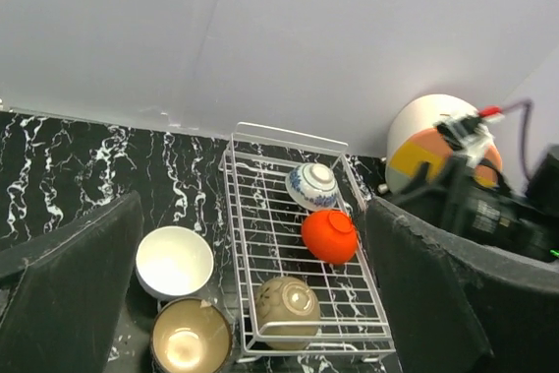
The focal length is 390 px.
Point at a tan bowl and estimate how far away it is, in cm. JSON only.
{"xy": [191, 337], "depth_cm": 55.8}
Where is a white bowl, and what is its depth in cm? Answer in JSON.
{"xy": [173, 257], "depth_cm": 59.0}
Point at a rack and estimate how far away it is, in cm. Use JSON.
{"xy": [256, 206], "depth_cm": 80.1}
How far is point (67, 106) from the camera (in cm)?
80.2
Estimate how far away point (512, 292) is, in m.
0.063
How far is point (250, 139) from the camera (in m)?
0.935
